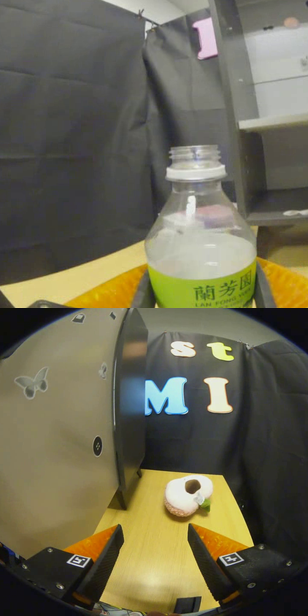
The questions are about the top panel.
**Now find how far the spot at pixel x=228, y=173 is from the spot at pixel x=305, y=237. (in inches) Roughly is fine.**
about 20 inches

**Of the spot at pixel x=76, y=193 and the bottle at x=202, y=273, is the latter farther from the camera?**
nope

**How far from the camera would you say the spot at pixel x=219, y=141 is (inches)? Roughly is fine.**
about 41 inches

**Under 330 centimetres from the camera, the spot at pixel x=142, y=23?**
yep

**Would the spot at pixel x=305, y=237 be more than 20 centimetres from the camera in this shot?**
yep

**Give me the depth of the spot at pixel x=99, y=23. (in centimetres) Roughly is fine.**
about 114 centimetres

